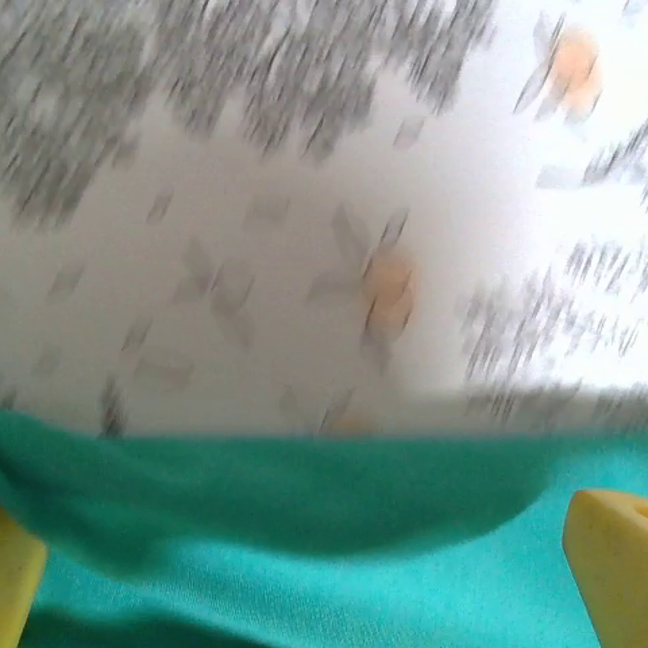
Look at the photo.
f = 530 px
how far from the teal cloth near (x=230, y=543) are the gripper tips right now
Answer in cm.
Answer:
1.8cm.
